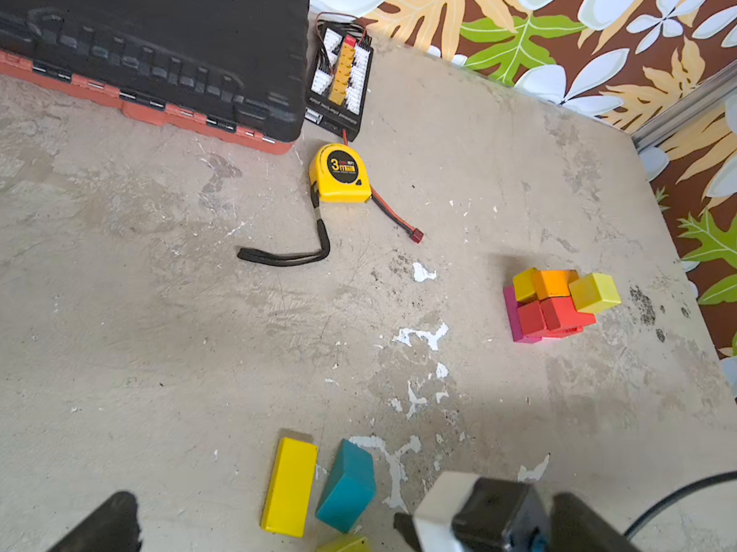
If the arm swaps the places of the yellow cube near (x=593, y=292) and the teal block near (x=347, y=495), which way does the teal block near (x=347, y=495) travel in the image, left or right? right
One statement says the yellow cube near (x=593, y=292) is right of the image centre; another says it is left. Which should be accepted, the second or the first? the first
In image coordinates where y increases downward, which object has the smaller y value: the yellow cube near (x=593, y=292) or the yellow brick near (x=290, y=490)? the yellow cube
